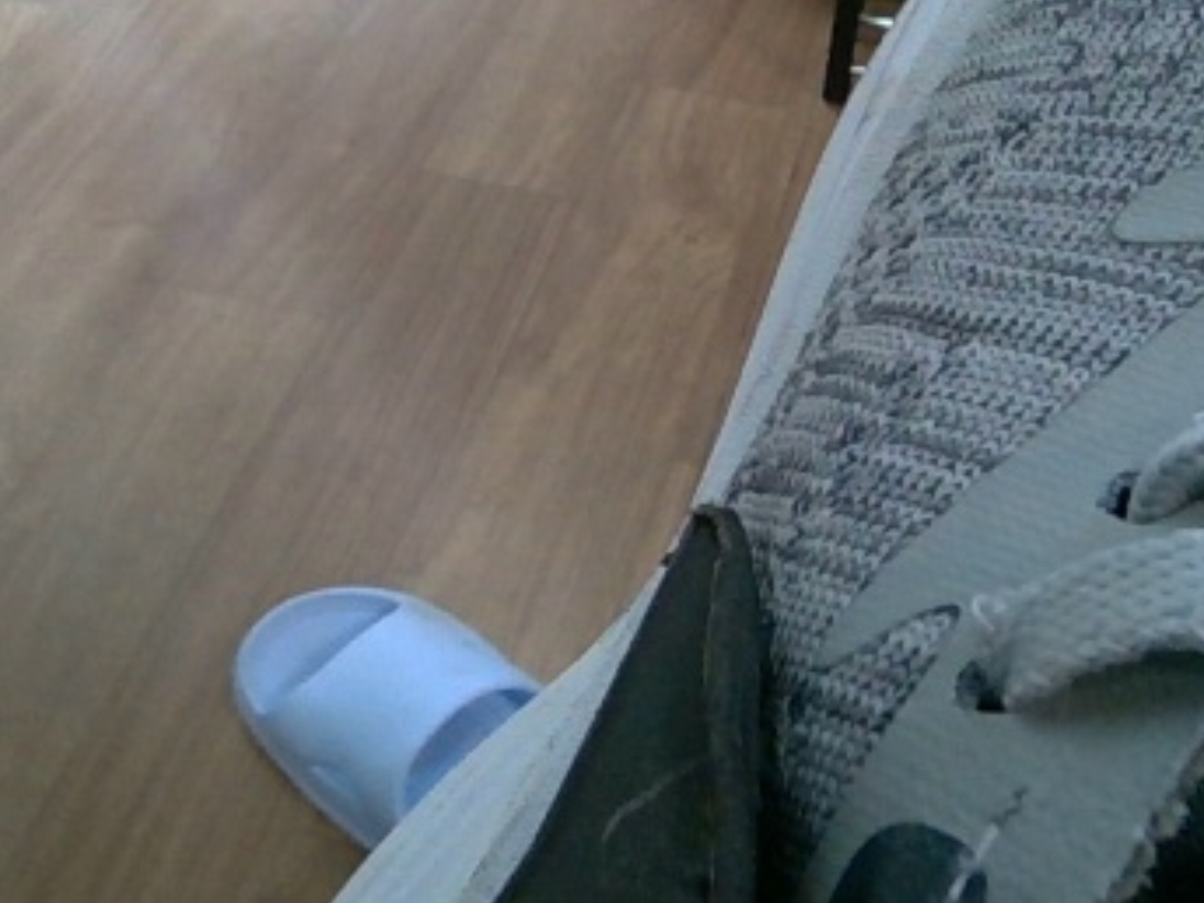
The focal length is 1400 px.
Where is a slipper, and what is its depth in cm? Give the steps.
Pixel: (369, 691)
Edges: (281, 765), (445, 613)
Apparent size = √((445 - 281)² + (765 - 613)²) = 224 px
Real size ≈ 9.1 cm
Distance from the camera = focal length × real size / apparent size = 1400 × 9.1 / 224 = 56.9 cm
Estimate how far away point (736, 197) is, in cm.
83.9
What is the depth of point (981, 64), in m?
0.120
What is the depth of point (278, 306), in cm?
77.6
